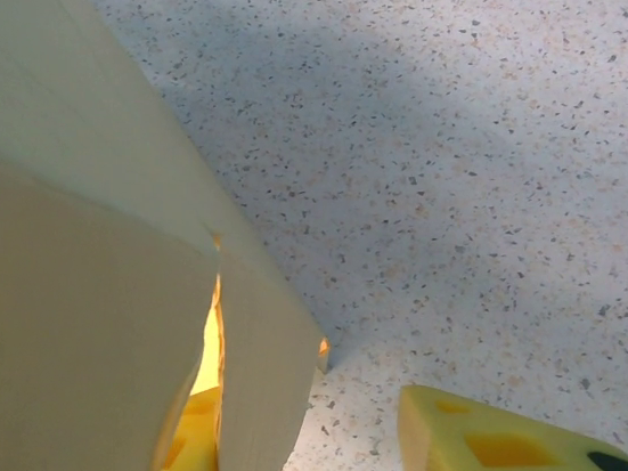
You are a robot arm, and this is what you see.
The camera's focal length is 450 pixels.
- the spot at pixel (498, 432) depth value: 0.070 metres
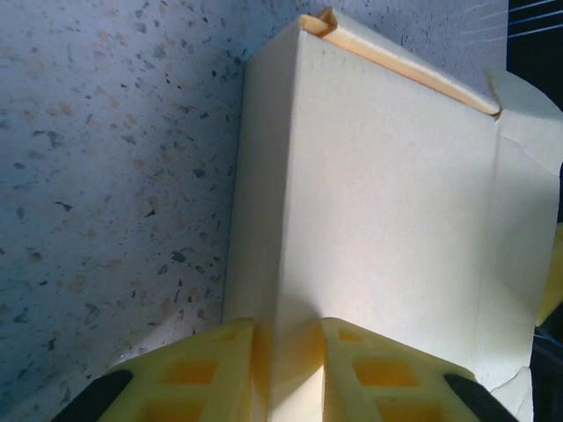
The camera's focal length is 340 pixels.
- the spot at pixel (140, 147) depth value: 0.091 metres
